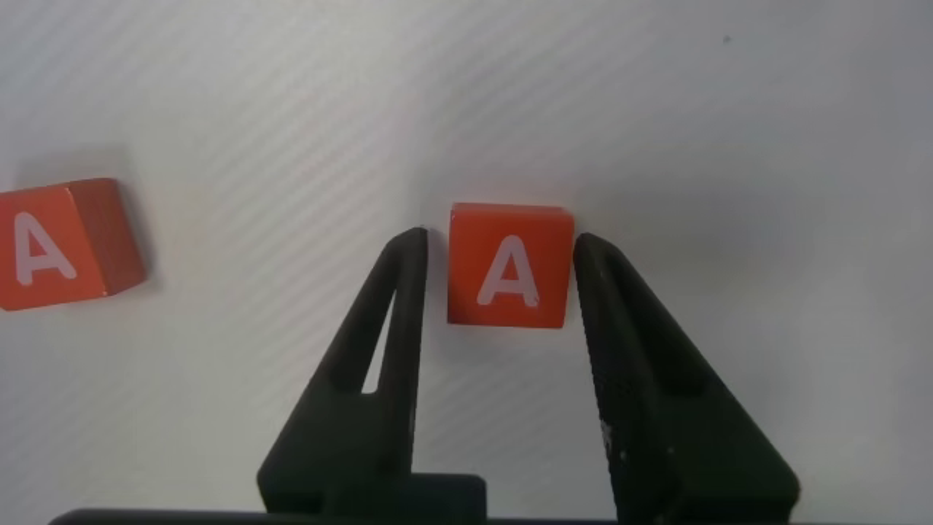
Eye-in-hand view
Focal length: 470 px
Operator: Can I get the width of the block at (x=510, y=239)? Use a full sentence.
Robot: The breadth of the block at (x=510, y=239) is about 0.03 meters.
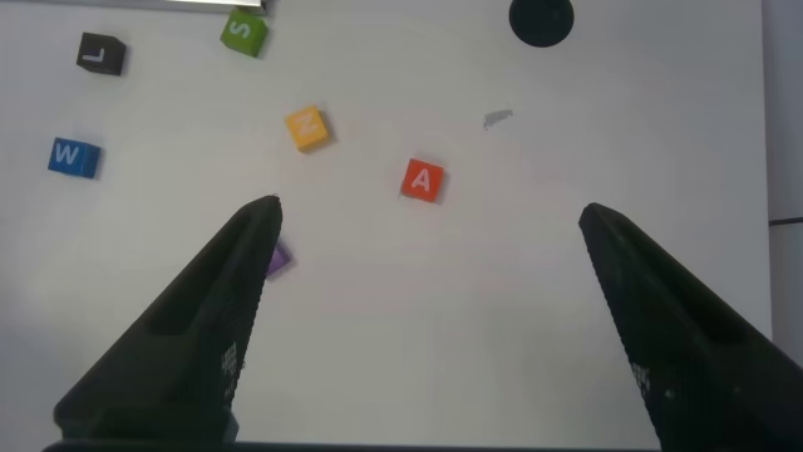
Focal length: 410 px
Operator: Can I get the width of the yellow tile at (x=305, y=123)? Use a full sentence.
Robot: The breadth of the yellow tile at (x=305, y=123) is about 0.03 meters.
